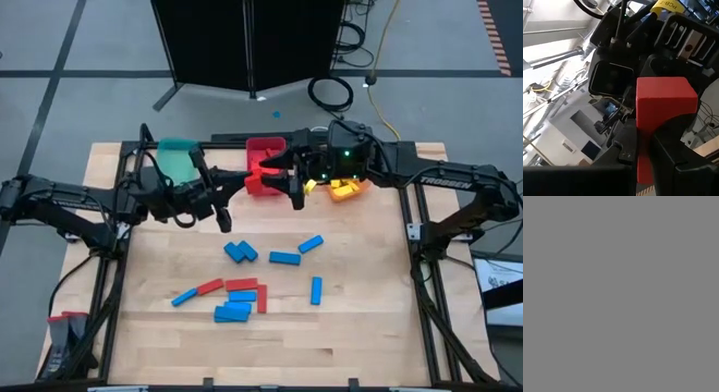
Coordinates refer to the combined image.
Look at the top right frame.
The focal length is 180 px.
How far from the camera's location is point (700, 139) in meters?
2.126

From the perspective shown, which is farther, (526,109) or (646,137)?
(526,109)

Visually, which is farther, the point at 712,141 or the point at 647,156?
the point at 712,141

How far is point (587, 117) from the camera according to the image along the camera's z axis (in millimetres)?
5228

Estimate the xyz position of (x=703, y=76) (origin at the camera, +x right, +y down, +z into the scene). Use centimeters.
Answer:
(7.5, -2.0, 15.8)

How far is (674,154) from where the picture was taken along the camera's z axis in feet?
0.211

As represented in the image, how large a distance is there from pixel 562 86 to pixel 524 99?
109.5 cm

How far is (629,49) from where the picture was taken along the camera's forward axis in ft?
0.783

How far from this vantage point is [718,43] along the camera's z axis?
5.82 inches

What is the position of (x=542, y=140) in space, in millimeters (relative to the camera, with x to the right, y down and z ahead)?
(-2212, 1189, 5049)

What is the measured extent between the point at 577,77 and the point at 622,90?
194.95 inches

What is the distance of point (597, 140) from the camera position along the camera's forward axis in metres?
5.232

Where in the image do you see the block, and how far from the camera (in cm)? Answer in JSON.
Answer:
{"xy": [663, 106], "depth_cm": 9.1}

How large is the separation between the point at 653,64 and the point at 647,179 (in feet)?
0.304

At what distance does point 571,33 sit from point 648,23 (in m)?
4.425

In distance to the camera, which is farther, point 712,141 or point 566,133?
point 566,133

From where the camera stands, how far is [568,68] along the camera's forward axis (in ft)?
15.631

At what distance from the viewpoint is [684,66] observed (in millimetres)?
157
